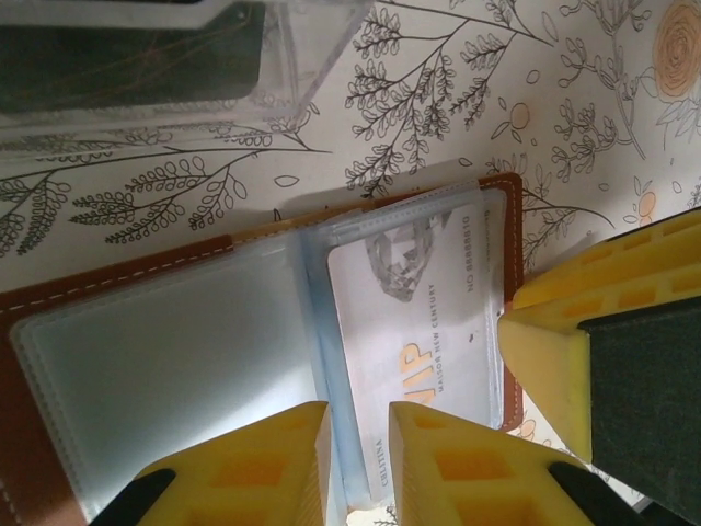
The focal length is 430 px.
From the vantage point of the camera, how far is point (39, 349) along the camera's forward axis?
0.083 metres

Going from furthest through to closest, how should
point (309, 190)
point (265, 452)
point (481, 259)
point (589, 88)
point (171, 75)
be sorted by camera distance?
point (589, 88) → point (481, 259) → point (309, 190) → point (171, 75) → point (265, 452)

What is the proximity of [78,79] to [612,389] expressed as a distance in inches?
5.13

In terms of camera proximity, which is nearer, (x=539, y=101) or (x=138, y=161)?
(x=138, y=161)

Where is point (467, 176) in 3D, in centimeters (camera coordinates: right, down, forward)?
(3.7, -2.9, 14.1)

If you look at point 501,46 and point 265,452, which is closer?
point 265,452

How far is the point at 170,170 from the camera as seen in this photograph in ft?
0.325

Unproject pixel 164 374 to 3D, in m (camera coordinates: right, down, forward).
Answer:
(-0.043, 0.025, 0.096)

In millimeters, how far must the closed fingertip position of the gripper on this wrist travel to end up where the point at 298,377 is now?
26

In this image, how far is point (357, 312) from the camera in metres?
0.117

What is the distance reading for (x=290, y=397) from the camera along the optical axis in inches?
4.44

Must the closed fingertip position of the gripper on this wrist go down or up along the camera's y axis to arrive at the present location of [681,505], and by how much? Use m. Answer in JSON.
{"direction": "down", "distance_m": 0.017}

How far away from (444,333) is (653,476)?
0.062 metres

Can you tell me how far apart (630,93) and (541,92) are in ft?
0.172

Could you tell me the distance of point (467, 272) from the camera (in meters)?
0.136

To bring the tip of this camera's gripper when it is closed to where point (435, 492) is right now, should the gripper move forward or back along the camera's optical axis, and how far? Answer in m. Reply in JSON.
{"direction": "back", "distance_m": 0.037}

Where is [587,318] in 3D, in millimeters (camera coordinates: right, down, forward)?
(53, 12, 97)

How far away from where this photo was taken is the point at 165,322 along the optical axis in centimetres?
9.5

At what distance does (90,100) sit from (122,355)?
5.4 centimetres

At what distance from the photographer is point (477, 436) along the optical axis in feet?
0.235

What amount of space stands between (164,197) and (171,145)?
0.040 ft

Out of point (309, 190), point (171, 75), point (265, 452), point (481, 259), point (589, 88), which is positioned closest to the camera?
point (265, 452)

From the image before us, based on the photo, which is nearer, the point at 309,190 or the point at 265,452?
the point at 265,452

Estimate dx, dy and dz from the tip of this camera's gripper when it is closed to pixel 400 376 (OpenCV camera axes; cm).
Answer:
(1.2, 0.0, 3.6)

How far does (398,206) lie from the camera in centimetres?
11.9

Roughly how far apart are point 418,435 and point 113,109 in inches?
3.56

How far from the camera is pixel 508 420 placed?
175mm
